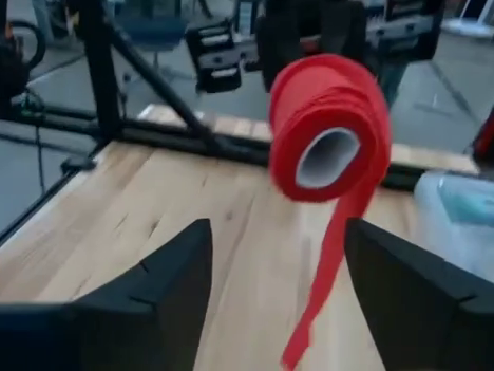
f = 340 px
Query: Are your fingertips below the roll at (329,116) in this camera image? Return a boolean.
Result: True.
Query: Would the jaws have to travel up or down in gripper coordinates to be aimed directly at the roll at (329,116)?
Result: It's up in the gripper's frame.
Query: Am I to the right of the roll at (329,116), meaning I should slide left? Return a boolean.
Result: false
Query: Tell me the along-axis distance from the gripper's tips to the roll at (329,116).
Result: 1.2 in ahead.
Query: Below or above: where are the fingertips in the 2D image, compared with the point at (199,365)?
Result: In the 2D image, the fingertips are above the point at (199,365).
